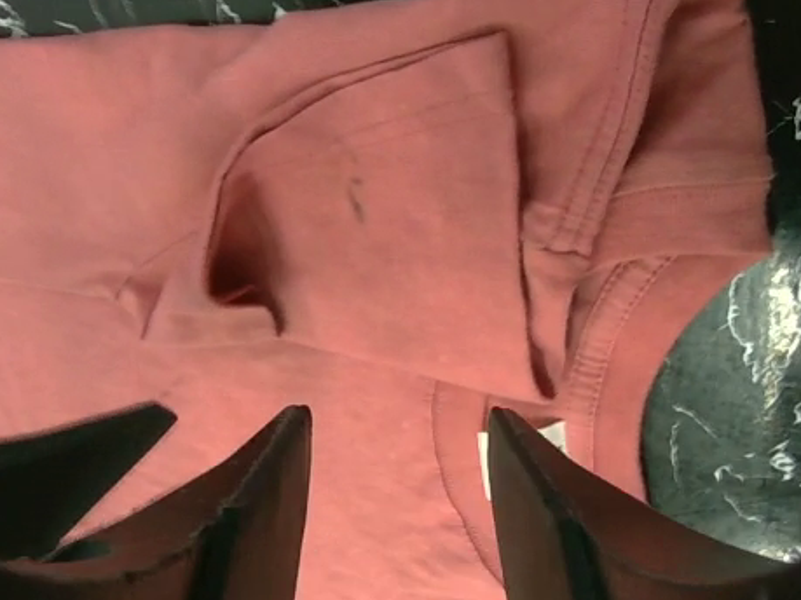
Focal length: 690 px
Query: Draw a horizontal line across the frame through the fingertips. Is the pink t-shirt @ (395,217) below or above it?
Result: above
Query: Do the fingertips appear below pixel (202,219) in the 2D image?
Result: yes
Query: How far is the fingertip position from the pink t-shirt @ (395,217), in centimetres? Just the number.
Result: 9
